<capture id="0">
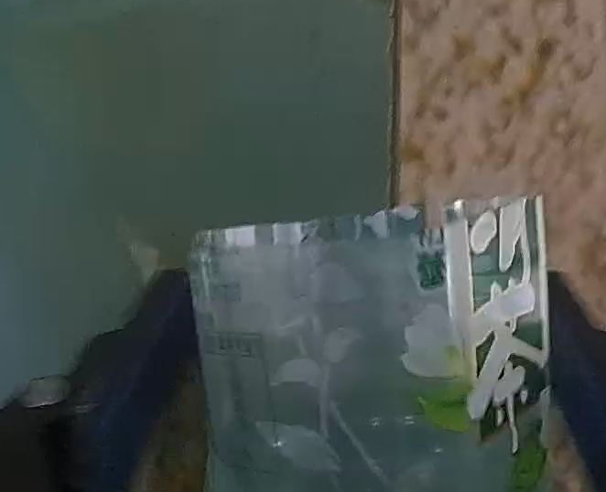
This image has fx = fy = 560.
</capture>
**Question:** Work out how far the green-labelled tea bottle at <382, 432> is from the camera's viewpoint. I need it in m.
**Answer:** 0.078 m

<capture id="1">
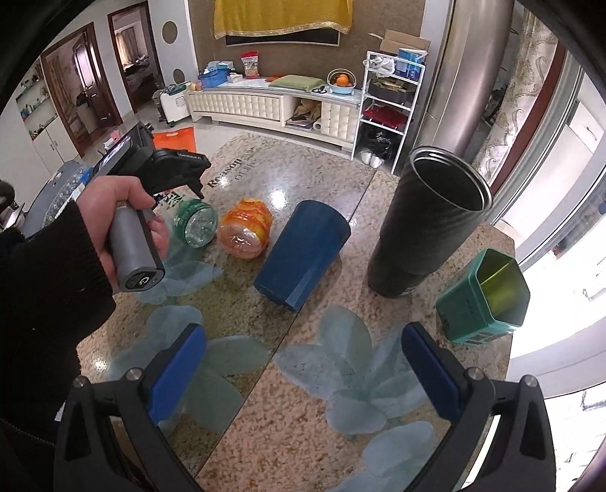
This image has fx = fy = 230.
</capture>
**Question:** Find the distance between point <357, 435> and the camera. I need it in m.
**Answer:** 0.194 m

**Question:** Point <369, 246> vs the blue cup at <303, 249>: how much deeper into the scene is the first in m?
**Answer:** 0.075 m

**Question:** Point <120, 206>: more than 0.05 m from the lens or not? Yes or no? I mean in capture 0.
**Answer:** yes

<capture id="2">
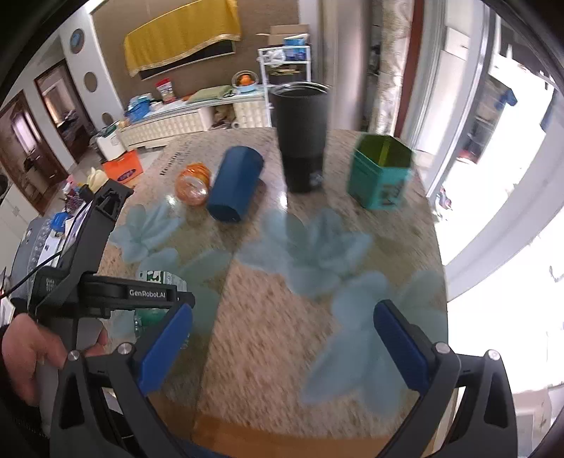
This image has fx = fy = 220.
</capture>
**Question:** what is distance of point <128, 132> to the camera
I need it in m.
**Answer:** 1.670 m

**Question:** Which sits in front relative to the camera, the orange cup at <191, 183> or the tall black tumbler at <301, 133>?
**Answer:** the tall black tumbler

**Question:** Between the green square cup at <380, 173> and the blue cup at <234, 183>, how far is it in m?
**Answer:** 0.209 m

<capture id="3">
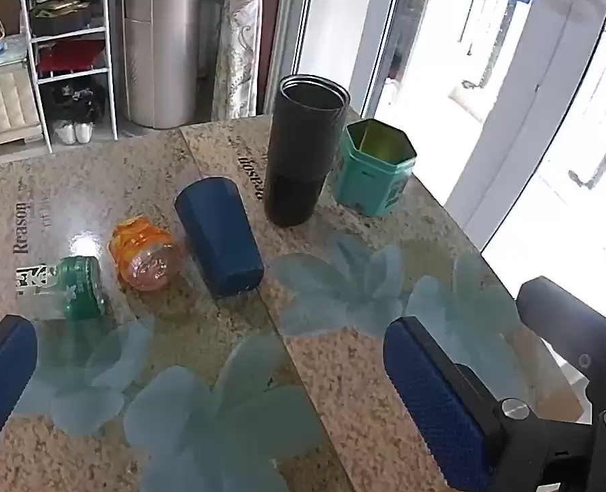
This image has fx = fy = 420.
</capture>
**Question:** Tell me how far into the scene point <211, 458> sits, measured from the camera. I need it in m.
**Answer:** 0.324 m

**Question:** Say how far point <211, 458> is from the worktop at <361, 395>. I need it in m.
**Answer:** 0.156 m

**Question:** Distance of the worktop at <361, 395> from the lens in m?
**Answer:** 0.395 m

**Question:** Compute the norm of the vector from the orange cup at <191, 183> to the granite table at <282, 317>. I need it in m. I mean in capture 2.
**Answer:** 0.255 m

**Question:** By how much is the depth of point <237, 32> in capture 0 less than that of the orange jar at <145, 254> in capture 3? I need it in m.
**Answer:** 0.257 m

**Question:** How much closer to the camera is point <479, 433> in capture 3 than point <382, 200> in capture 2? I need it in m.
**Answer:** 0.236 m

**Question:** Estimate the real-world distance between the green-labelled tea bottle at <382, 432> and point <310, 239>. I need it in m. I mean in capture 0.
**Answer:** 0.030 m

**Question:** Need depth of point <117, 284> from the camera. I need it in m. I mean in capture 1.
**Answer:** 0.113 m

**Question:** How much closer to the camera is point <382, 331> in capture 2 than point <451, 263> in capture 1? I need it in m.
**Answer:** 0.203 m

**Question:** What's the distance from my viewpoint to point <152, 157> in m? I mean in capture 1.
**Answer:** 0.170 m

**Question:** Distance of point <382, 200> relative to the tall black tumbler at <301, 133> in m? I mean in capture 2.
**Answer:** 0.164 m

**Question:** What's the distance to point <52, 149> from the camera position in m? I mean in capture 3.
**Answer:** 1.505 m

